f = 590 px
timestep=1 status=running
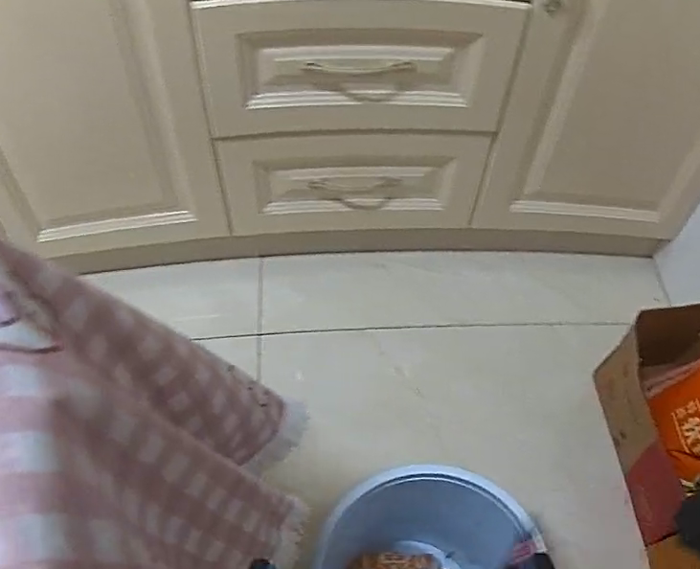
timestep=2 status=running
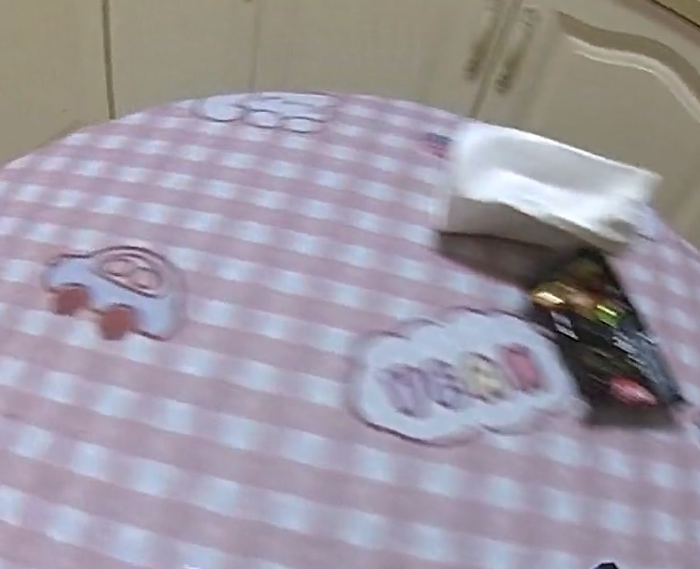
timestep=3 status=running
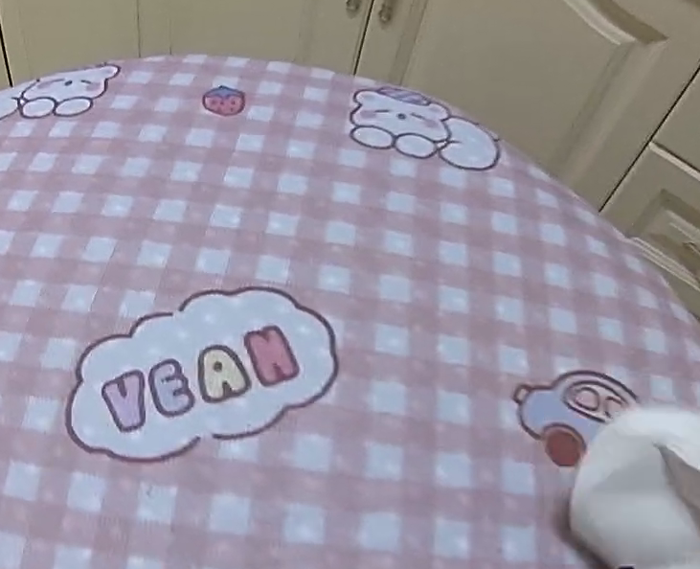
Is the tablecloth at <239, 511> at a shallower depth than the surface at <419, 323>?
yes

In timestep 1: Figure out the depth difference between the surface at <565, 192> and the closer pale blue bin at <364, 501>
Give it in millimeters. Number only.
367

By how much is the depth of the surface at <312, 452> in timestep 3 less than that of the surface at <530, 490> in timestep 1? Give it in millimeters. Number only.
646

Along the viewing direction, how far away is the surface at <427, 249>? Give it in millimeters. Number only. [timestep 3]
248

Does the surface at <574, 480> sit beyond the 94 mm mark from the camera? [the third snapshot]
yes

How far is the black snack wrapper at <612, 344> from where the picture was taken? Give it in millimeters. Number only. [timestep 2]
238

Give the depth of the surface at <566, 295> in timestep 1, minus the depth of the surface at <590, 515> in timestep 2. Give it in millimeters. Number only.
853

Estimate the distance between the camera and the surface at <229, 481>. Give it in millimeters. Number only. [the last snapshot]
177

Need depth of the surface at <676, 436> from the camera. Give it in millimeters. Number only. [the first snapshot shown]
736

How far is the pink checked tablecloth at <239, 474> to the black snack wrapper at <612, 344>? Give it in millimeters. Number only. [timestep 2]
164

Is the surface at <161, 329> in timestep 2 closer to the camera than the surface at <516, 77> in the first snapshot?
yes

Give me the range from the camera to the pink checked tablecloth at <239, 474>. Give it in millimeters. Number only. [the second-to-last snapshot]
187

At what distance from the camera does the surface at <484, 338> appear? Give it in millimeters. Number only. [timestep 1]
986

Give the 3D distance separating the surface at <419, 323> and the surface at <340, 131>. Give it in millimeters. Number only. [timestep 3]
115

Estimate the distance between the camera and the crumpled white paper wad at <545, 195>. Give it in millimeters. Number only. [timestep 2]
241

